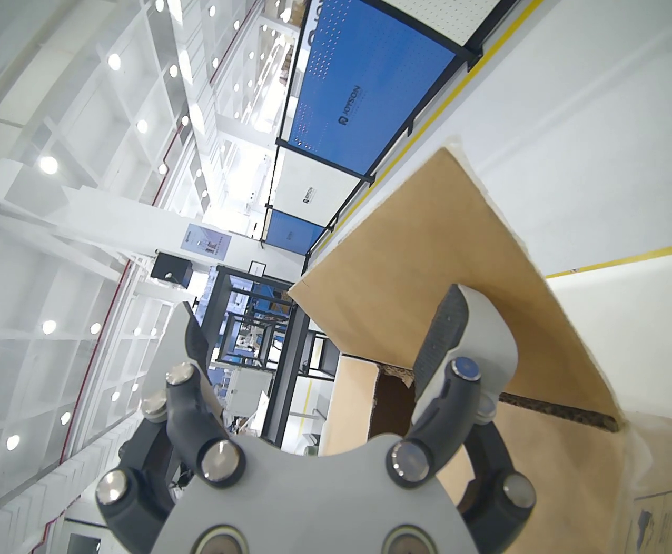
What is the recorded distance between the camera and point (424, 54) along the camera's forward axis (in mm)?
1713

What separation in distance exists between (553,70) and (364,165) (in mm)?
1997

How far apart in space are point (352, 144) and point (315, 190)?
3.146 ft

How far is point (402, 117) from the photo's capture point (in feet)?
7.319

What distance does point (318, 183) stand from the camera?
331.0 centimetres

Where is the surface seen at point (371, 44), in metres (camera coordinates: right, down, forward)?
(0.248, -1.638, 1.710)

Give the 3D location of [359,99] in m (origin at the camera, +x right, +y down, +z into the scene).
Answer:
(0.202, -1.510, 2.137)

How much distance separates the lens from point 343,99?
217.0cm

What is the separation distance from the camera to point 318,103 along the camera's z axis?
2.246m

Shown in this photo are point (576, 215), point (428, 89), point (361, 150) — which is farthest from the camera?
point (361, 150)

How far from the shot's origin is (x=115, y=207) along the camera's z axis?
3093mm

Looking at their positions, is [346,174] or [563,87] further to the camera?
[346,174]

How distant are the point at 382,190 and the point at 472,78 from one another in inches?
49.65

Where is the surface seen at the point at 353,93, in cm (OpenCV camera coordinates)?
(14.6, -154.0, 209.6)

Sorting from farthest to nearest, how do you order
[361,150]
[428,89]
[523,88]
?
[361,150] > [428,89] > [523,88]

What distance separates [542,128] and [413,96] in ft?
4.255

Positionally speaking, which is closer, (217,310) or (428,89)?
(217,310)

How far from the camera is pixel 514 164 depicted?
116.6cm

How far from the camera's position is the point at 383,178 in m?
2.814

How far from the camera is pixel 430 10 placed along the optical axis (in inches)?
57.69

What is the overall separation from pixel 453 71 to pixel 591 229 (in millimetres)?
1677

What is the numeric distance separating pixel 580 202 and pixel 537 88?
2.318ft

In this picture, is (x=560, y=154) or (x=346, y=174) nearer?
(x=560, y=154)
